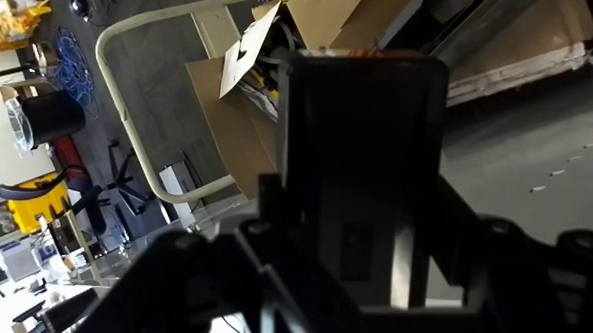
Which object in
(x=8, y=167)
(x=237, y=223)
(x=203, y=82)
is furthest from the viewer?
(x=8, y=167)

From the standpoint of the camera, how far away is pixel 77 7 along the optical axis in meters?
3.206

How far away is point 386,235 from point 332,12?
100.3 centimetres

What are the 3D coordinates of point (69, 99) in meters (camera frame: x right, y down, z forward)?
(-1.996, -0.593, 4.009)

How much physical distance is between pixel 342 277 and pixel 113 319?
0.281 feet

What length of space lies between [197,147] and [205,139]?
118 mm

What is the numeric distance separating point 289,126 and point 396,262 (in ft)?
0.188

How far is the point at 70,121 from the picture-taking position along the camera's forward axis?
3969 millimetres

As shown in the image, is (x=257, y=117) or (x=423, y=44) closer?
(x=423, y=44)

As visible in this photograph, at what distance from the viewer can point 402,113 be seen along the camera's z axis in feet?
0.467

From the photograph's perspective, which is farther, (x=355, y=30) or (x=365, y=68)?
(x=355, y=30)

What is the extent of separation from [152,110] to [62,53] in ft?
5.093

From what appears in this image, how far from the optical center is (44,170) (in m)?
4.992

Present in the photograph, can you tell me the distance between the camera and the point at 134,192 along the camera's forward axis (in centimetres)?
349.1

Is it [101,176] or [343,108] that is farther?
[101,176]

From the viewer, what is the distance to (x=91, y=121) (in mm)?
3924

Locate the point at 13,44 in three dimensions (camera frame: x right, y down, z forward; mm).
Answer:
(-2732, -1183, 4354)

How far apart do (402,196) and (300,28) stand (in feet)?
3.297

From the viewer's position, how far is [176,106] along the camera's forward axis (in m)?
2.741

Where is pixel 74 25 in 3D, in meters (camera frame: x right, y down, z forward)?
(-1.702, -1.083, 3.484)

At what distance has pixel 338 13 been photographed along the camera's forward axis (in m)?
1.078

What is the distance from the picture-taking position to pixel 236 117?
1.471 m

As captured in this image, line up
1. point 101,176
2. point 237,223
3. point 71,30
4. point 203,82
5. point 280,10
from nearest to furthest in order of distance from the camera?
point 237,223
point 280,10
point 203,82
point 71,30
point 101,176
